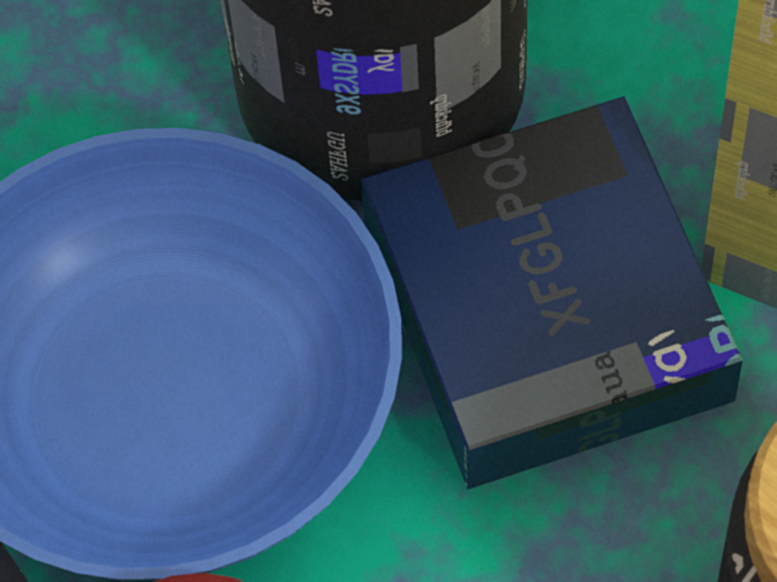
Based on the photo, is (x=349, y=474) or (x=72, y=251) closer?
(x=349, y=474)

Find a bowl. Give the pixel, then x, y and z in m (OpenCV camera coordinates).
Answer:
(183,352), at (-0.055, 0.016, 0.748)

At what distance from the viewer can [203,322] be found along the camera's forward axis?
0.752 m

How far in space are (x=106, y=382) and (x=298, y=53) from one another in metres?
0.107

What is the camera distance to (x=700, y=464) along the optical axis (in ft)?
2.402

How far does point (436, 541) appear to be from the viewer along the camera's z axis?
72.5cm

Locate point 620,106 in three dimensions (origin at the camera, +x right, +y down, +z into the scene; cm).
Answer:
(6.2, -5.0, 75.1)

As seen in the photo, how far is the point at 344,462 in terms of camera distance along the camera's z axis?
27.93 inches

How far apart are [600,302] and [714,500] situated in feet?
0.195

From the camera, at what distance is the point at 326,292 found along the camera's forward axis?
2.436 feet

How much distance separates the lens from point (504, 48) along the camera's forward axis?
729 mm

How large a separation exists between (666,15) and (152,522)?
20.9 cm

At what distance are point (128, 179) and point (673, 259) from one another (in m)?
0.147

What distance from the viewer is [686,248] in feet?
2.399

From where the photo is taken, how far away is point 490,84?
28.98 inches

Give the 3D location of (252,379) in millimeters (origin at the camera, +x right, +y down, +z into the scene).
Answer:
(-36, 24, 743)
